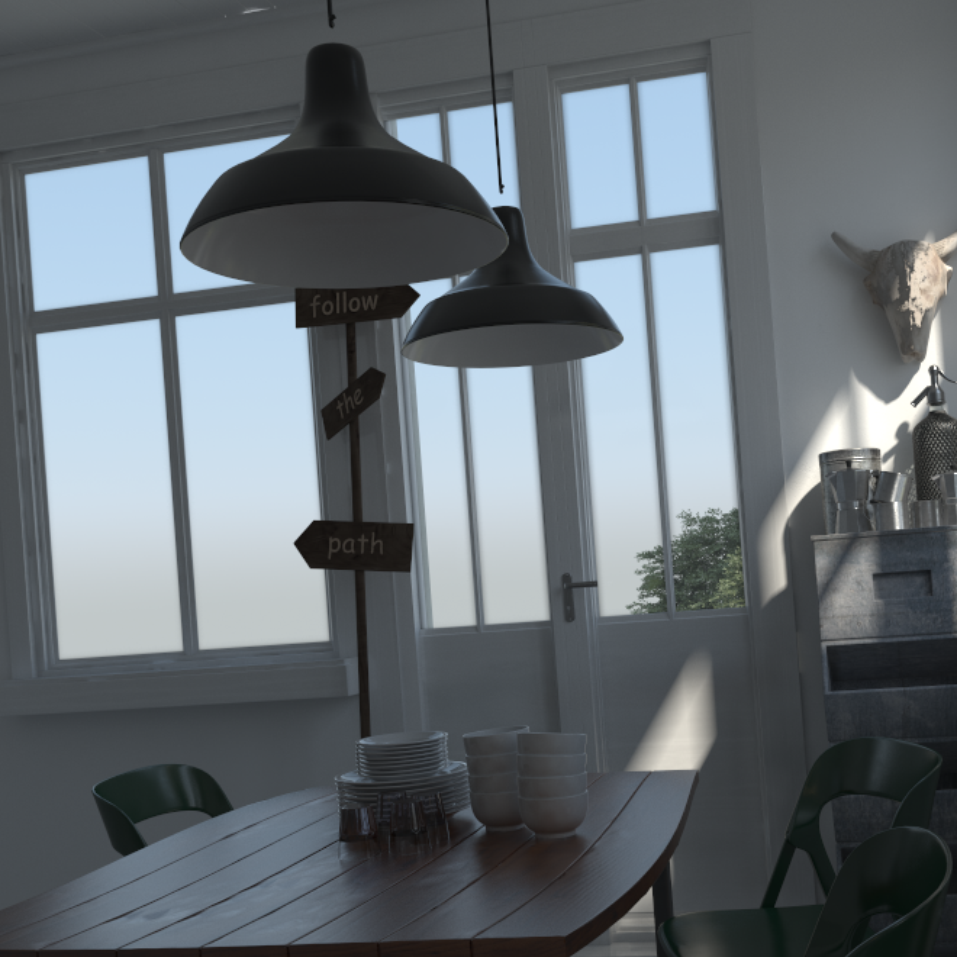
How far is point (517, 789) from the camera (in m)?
2.598
